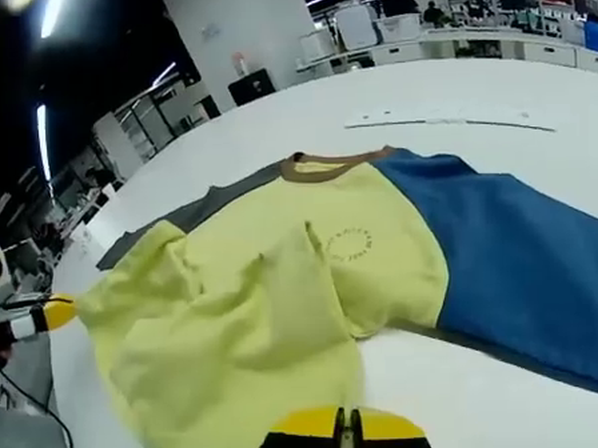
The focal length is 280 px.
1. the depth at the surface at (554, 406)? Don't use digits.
Six centimetres.
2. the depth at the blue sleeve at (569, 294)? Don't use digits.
Nine centimetres.
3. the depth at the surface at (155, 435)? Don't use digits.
Twelve centimetres.
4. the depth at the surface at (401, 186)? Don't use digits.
Twenty-two centimetres.
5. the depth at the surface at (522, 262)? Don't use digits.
Twelve centimetres.
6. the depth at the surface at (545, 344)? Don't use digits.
Eight centimetres.
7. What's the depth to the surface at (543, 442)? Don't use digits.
Five centimetres.
